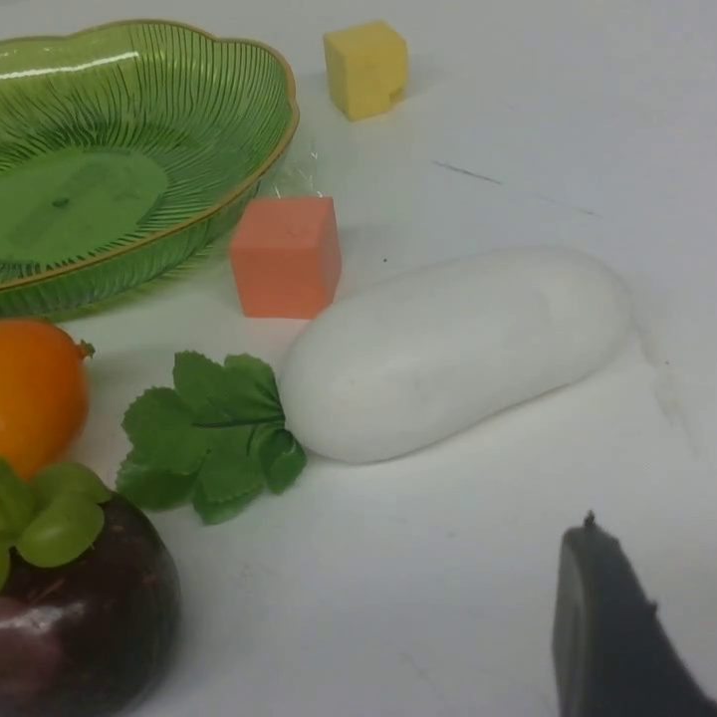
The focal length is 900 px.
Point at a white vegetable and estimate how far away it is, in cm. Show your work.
Position in the image: (455, 348)
Edges: (285, 414), (618, 276)
Size in the image = sqrt((618 - 285)^2 + (414 - 276)^2) = 360 px
Real size: about 12.4 cm
Depth = focal length * real size / size in the image = 900 * 12.4 / 360 = 31.0 cm
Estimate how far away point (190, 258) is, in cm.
41.0
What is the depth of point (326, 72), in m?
0.548
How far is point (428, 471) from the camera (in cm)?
30.1
